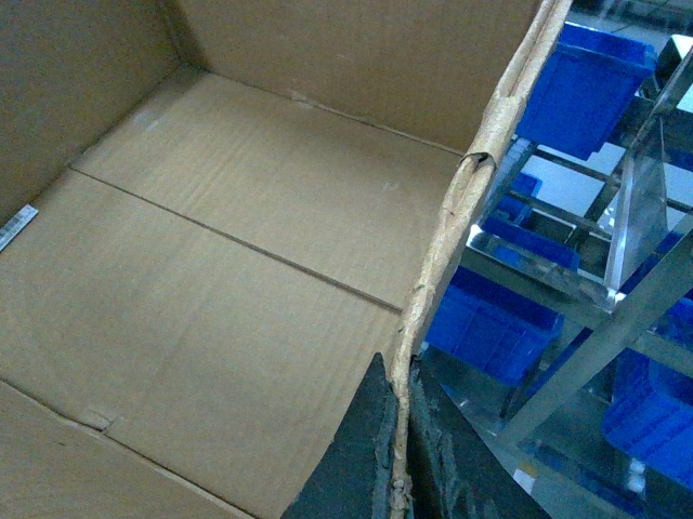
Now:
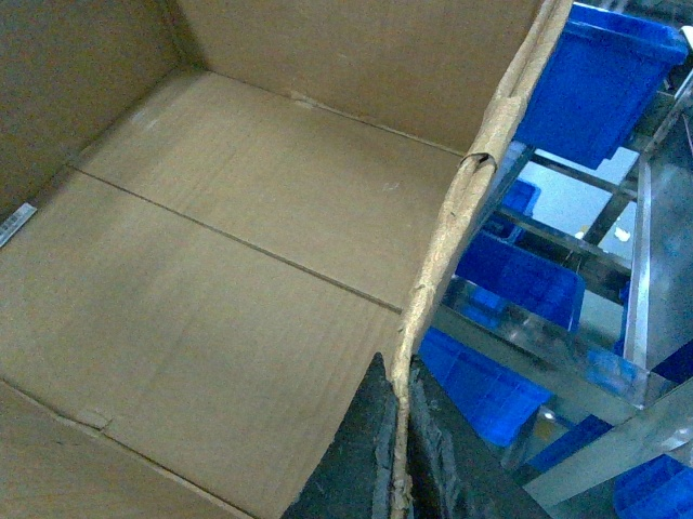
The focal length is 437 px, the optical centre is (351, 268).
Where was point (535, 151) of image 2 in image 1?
[537, 147]
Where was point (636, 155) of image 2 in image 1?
[622, 150]
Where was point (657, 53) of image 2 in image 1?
[631, 69]
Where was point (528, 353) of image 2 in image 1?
[534, 279]
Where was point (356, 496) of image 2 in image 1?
on the gripper
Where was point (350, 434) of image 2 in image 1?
on the gripper
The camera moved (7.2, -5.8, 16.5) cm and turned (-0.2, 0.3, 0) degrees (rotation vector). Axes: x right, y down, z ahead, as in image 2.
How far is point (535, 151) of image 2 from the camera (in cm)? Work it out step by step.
In image 1: (537, 147)
Lens distortion: small
Without the rotation = (537, 147) rotated by (0.2, -0.3, 0) degrees = (534, 146)
Shift in y = 146 − 151 = -5 px, too small to triangulate
Depth ≈ 73.5 cm
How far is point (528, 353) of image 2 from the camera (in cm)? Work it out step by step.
In image 1: (534, 279)
Lens distortion: small
Without the rotation = (534, 279) rotated by (0.2, -0.3, 0) degrees = (531, 277)
Shift in y = 277 − 353 = -76 px
Pixels from centre = 277 − 268 = 9 px
Depth = (focal length × move down − pixels from centre × move ahead) ÷ shift = (437 × (-5.8) − 9 × 16.5) ÷ (-76) = (-2534.6 − 148.5) ÷ (-76) = -2683.1 ÷ (-76) = 35.3 cm
